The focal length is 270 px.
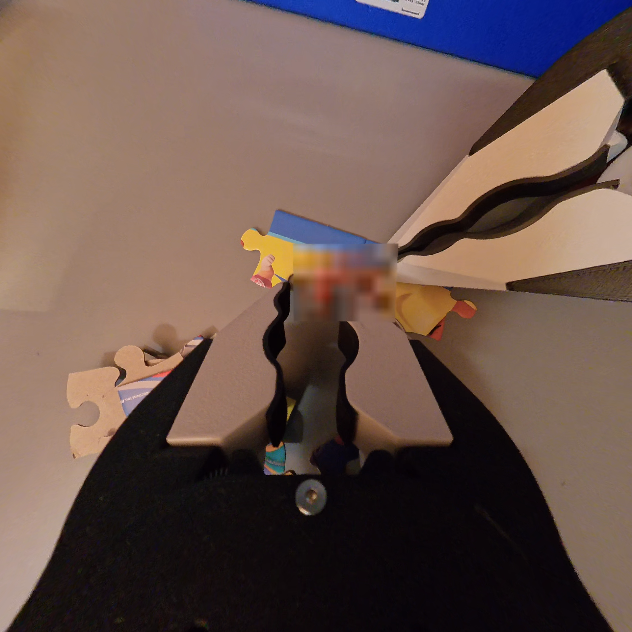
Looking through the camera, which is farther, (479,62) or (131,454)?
(479,62)

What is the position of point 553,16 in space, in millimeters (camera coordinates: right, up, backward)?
(118, 149, -132)

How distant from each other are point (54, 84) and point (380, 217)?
217 millimetres

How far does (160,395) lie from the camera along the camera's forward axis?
74 mm

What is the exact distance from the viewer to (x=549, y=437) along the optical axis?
0.149 m

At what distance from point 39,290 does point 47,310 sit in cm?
1.3

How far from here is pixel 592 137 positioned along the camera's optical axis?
3.40 inches

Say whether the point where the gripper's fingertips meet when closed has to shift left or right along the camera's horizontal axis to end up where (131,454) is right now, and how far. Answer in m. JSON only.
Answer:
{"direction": "left", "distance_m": 0.042}

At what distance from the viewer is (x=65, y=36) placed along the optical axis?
0.543 ft

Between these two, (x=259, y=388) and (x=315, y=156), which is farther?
(x=315, y=156)

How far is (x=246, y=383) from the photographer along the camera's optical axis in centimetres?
7.9

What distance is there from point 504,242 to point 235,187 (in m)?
0.143

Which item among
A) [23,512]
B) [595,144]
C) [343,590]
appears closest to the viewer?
[343,590]

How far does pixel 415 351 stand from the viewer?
0.298 feet

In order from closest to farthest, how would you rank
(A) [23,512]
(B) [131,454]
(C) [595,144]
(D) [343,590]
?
(D) [343,590] < (B) [131,454] < (C) [595,144] < (A) [23,512]

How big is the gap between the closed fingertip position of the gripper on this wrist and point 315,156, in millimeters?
83

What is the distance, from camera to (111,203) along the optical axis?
0.521 ft

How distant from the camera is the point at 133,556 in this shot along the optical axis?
0.043m

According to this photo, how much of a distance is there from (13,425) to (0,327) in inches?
2.23

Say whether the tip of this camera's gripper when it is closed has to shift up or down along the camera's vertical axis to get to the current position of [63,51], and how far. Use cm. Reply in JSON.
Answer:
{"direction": "up", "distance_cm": 15.0}

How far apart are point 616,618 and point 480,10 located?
32.9 centimetres

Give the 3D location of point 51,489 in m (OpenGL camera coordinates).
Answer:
(-0.146, -0.096, -0.147)

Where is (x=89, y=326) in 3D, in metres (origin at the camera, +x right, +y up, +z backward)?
(-0.131, -0.006, -0.154)

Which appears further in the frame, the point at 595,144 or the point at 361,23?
the point at 361,23

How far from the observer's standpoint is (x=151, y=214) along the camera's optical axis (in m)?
0.158

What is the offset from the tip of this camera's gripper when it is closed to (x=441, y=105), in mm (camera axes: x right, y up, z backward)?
(77, 115, -11)

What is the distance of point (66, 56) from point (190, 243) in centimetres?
14.3
